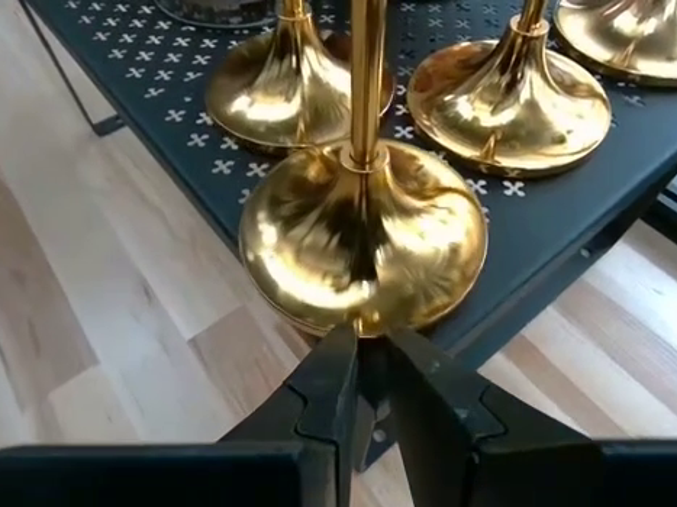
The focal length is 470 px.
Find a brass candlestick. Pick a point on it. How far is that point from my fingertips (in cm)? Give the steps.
Where the fingertips would meet: pixel (380, 342), depth: about 10.9 cm
Brass candlestick: pixel (364, 223), depth: about 11.3 cm
Forward = object depth - fingertip depth = 11.3 - 10.9 = 0.4 cm
Right of the fingertips: about -0.3 cm
Down from the fingertips: about -2.8 cm
Distance = sqrt(forward^2 + right^2 + down^2) = sqrt(0.4^2 + (-0.3)^2 + (-2.8)^2) = 2.8 cm
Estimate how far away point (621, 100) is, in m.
0.16
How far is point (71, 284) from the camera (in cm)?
28.6
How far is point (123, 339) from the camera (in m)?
0.27
